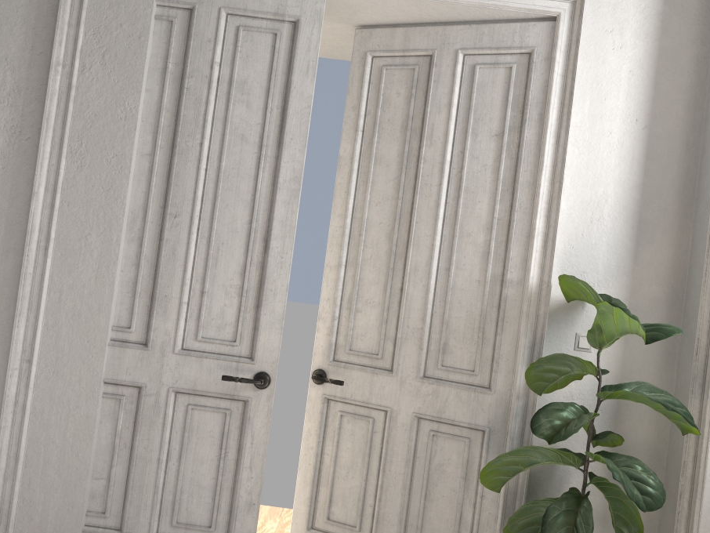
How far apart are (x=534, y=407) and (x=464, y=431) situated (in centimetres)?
36

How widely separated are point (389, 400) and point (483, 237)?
0.91 meters

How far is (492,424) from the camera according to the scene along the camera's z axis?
10.4 ft

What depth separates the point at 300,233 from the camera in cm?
4472

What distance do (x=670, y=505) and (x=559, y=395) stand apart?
2.14ft

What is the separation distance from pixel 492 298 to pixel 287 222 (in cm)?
101

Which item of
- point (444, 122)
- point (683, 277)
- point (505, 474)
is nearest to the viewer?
point (505, 474)

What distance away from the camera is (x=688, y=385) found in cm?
297

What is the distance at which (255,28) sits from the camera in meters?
3.26

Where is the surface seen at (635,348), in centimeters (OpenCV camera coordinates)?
(127, 37, 312)

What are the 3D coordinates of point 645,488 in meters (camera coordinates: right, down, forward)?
(1.07, 0.82, 2.54)

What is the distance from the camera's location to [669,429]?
310cm

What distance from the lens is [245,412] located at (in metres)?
3.20

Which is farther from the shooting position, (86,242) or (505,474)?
(86,242)

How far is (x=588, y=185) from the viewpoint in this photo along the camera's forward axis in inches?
124

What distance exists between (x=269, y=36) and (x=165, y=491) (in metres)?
2.16

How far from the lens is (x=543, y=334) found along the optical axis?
10.2 ft

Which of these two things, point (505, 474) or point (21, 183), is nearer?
point (505, 474)

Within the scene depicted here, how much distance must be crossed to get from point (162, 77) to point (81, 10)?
47cm

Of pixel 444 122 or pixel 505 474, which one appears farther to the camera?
pixel 444 122

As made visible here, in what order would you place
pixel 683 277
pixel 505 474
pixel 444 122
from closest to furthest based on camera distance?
1. pixel 505 474
2. pixel 683 277
3. pixel 444 122

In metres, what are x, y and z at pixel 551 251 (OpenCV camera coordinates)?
(0.88, -0.07, 3.12)

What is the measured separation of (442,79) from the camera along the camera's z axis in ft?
11.2
